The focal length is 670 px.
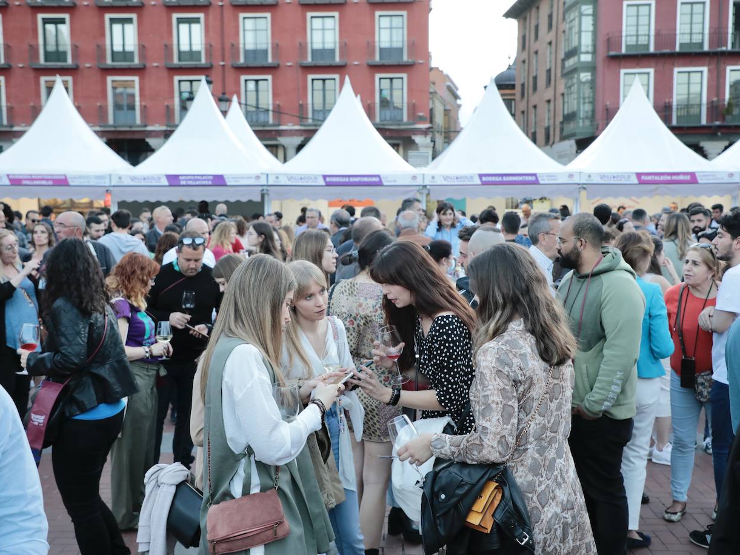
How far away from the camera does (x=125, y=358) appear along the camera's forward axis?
367 cm

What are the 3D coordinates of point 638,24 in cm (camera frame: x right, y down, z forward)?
(1377, -1298, 3444)

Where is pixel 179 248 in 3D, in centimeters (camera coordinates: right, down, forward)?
(-146, -22, 510)

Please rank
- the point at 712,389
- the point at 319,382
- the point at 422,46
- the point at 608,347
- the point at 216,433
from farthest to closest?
1. the point at 422,46
2. the point at 712,389
3. the point at 608,347
4. the point at 319,382
5. the point at 216,433

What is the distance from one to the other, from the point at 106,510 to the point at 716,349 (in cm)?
391

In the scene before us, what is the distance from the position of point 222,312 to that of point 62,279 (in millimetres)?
1279

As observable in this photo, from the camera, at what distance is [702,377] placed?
4.67 m

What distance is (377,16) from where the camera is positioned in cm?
3410

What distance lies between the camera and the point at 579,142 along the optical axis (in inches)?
1400

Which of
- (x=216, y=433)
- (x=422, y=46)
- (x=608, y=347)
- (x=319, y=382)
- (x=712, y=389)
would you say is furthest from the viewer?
(x=422, y=46)

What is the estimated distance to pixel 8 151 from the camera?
16.0 m

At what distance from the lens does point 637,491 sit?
4.31 m

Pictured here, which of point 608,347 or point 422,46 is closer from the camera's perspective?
point 608,347

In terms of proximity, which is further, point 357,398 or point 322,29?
point 322,29

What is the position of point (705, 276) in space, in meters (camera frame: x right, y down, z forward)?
(2.34, -0.01, 4.69)

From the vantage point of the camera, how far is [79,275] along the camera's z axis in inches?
138

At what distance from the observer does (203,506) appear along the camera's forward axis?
260 centimetres

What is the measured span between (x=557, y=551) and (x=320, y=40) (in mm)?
34619

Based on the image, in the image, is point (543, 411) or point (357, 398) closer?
point (543, 411)

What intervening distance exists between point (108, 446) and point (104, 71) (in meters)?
35.2

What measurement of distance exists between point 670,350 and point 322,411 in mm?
2698

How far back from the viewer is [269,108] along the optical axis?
113 feet

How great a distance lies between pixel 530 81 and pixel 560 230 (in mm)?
43690
